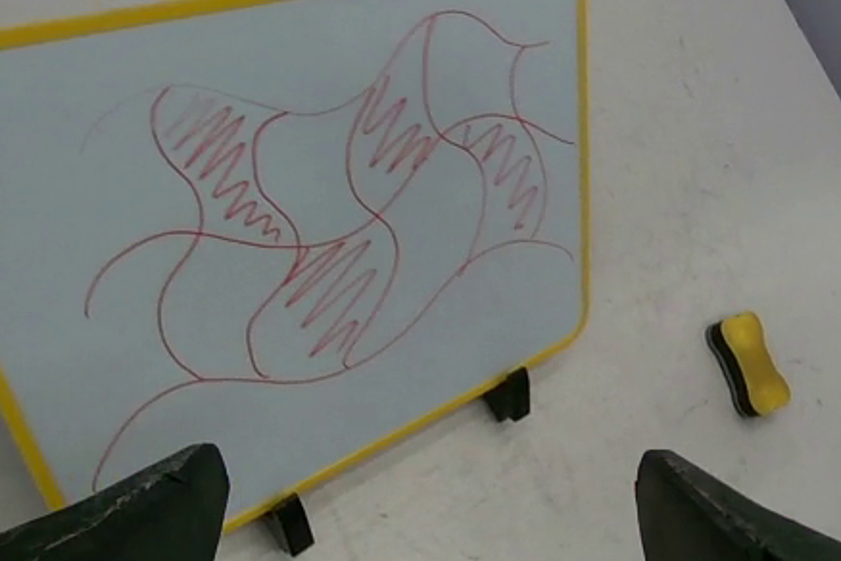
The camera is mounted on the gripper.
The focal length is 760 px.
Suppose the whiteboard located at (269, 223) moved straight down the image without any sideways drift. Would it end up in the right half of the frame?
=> No
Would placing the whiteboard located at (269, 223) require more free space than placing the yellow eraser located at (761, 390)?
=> Yes
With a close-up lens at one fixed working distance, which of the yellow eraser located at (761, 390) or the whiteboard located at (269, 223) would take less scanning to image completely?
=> The yellow eraser
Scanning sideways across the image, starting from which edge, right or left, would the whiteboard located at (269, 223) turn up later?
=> Right
